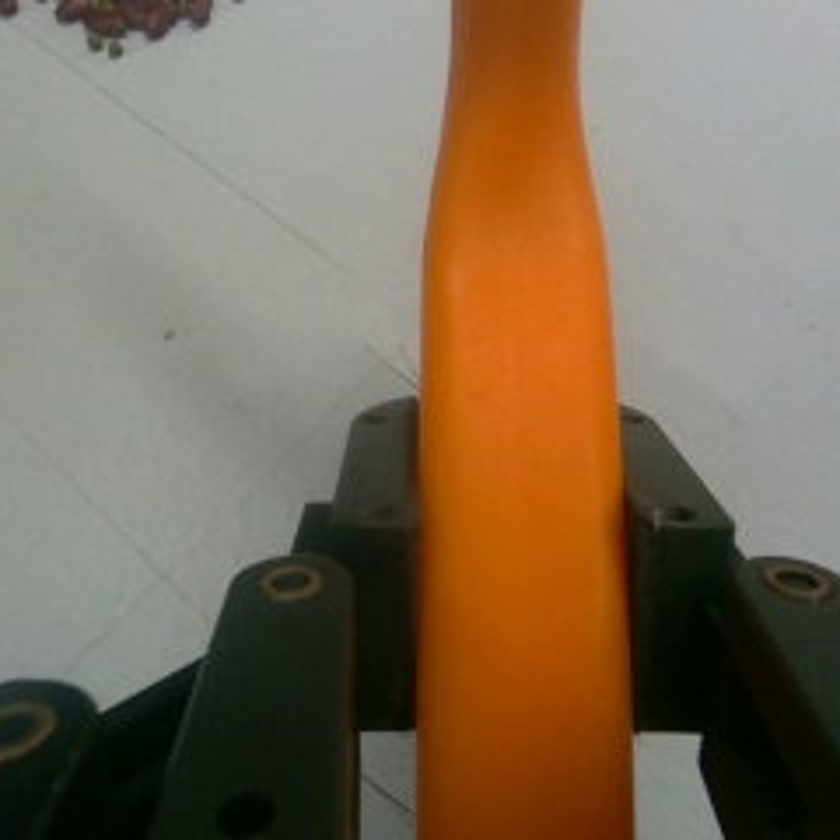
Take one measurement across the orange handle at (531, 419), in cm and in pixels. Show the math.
True size ≈ 2.2 cm
Opposite edges: (425, 419), (617, 419)
Apparent size = 617 - 425 = 192 px
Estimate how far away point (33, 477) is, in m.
0.194
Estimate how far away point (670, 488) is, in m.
0.083
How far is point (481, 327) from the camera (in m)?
0.089
